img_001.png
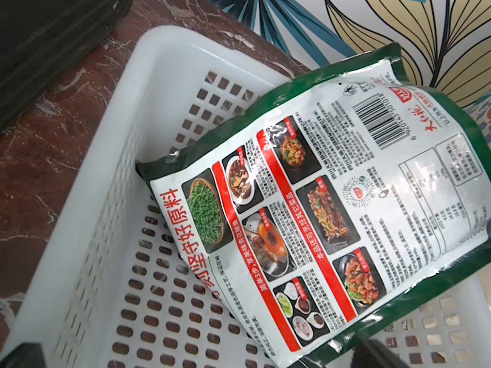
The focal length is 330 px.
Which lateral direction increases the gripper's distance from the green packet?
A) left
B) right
A)
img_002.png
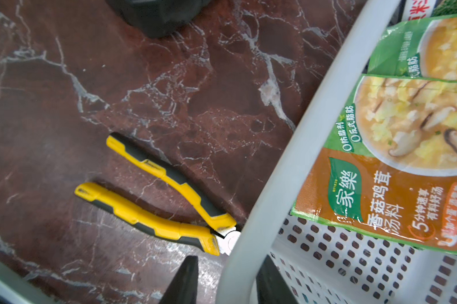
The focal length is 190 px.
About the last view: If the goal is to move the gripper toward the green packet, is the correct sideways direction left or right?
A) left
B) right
B)
